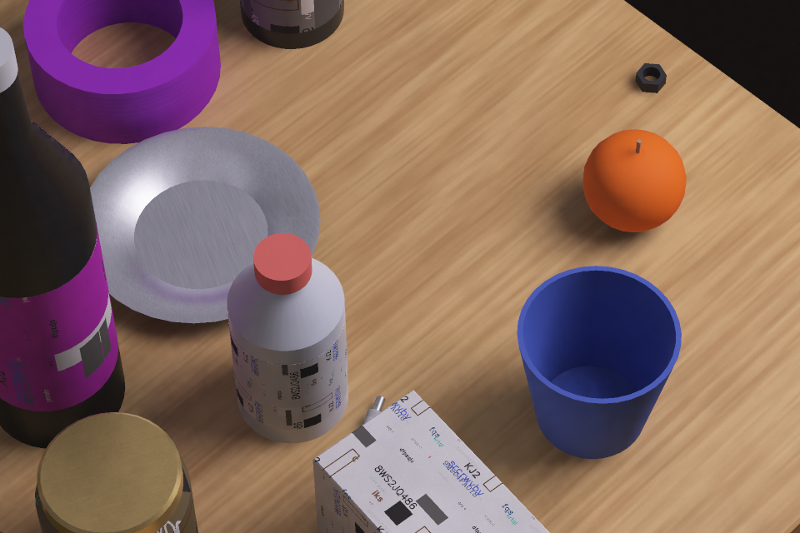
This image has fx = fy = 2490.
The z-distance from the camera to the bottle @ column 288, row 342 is one hundred thirty centimetres.
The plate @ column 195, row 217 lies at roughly one hundred forty-six centimetres from the camera.
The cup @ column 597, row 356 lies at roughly one hundred forty centimetres from the camera.
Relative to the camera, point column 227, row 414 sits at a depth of one hundred thirty-nine centimetres.
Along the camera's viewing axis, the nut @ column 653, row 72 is one hundred fifty-three centimetres out.
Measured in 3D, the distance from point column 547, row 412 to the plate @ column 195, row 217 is twenty-six centimetres.
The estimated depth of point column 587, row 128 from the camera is one hundred fifty-one centimetres.
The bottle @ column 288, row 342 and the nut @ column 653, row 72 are thirty-five centimetres apart.
